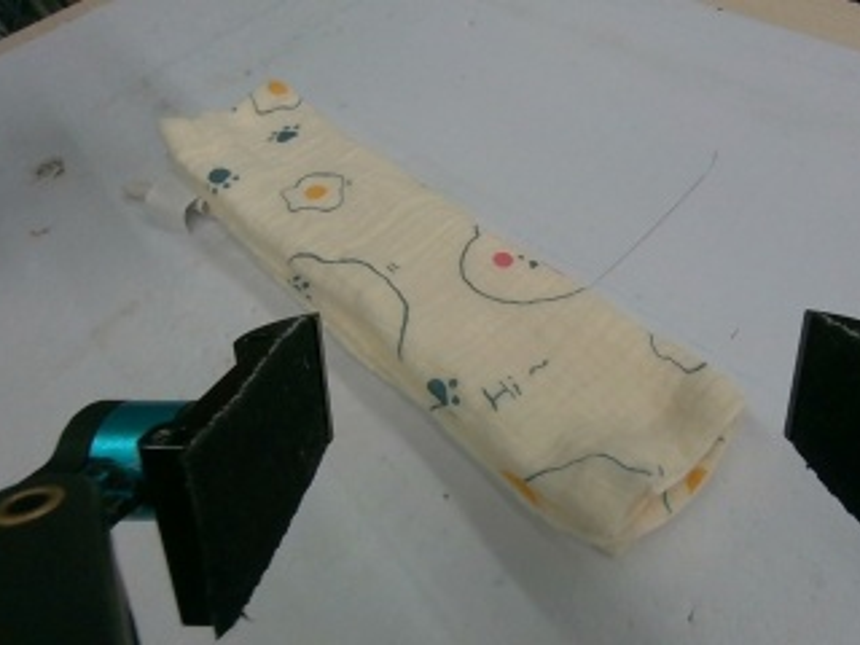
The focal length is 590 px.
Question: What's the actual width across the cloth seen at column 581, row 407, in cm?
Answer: 6.9 cm.

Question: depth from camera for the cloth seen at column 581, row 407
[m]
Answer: 0.184 m.

